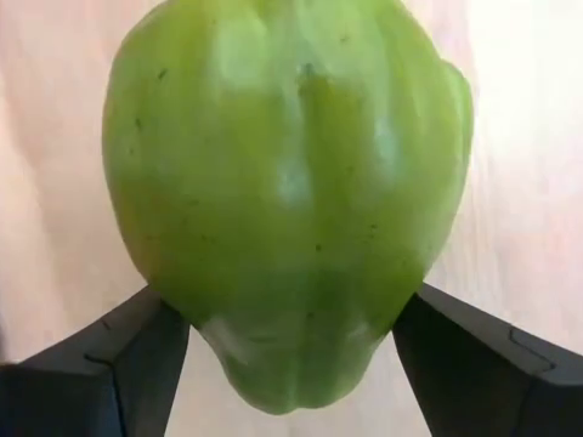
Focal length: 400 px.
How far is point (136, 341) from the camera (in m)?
0.067
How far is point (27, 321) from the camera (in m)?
0.187
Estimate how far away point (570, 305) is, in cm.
14.7
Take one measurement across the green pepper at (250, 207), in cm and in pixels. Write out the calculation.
Actual size ≈ 6.7 cm
Endpoints: (113, 207), (457, 207)
Size in the image = 457 - 113 = 344 px
